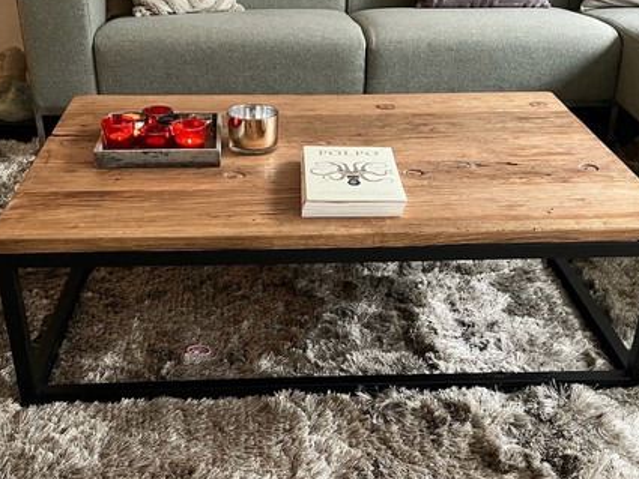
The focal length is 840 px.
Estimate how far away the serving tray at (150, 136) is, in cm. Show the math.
Opposite edges: (97, 142), (221, 140)
Physical span ≈ 25.2 cm
Span in the image = √((221 − 97)² + (142 − 140)²) = 124 px
Distance from the camera = focal length × physical span ÷ span in the image = 840 × 25.2 ÷ 124 = 170.7 cm
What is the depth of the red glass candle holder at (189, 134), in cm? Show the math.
Opposite edges: (170, 133), (208, 133)
Physical span ≈ 7.9 cm
Span in the image = 208 − 170 = 38 px
Distance from the camera = focal length × physical span ÷ span in the image = 840 × 7.9 ÷ 38 = 174.6 cm
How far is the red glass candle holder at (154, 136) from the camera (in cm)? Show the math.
Opposite edges: (138, 136), (170, 136)
Physical span ≈ 6.7 cm
Span in the image = 170 − 138 = 32 px
Distance from the camera = focal length × physical span ÷ span in the image = 840 × 6.7 ÷ 32 = 175.9 cm
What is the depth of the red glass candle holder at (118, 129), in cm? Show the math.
Opposite edges: (118, 113), (118, 149)
Physical span ≈ 7.4 cm
Span in the image = 149 − 113 = 36 px
Distance from the camera = focal length × physical span ÷ span in the image = 840 × 7.4 ÷ 36 = 172.7 cm
